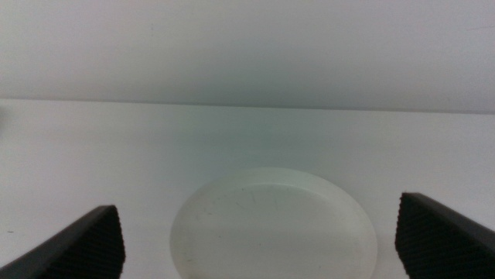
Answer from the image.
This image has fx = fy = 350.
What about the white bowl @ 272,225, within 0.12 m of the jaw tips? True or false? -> false
